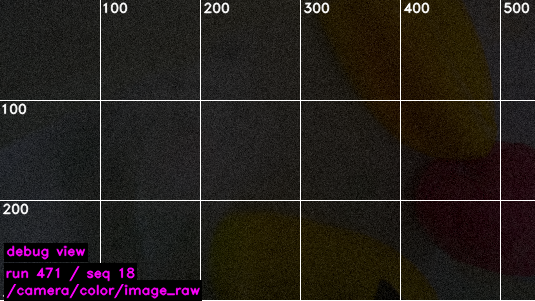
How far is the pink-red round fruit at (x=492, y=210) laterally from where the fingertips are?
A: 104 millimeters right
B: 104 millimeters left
A: 104 millimeters right
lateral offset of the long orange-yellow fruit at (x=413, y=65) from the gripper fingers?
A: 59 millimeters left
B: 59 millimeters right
B: 59 millimeters right
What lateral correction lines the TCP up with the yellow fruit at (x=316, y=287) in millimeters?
13 millimeters right.
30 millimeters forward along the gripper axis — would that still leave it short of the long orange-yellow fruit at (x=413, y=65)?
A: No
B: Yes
B: Yes
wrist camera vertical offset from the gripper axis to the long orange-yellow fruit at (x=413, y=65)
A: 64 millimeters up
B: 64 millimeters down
A: 64 millimeters up
